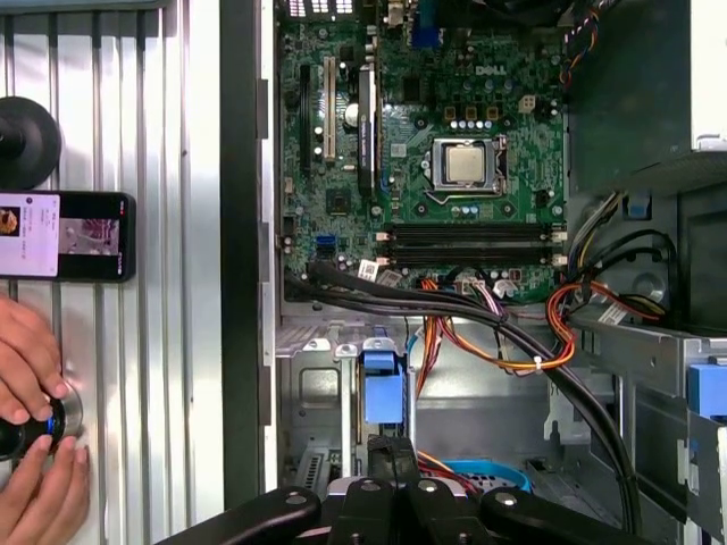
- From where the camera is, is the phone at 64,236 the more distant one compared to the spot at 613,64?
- Yep.
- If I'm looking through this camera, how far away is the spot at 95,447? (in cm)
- Approx. 40.5 centimeters.
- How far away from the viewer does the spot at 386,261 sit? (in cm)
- Approx. 36.9 centimeters.
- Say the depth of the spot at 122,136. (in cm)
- Approx. 40.2 centimeters.
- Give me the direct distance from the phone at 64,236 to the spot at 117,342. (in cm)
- Approx. 10.3 centimeters.
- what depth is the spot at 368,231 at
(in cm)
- Approx. 38.4 centimeters.
